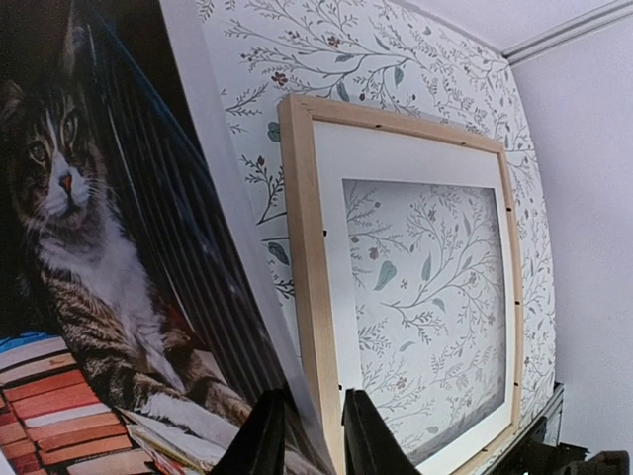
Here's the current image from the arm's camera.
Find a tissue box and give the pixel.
I don't see any tissue box in this image.
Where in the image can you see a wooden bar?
x=308, y=268
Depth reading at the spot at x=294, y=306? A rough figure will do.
Somewhere near 26 cm.
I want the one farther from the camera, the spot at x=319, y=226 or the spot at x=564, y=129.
The spot at x=564, y=129 is more distant.
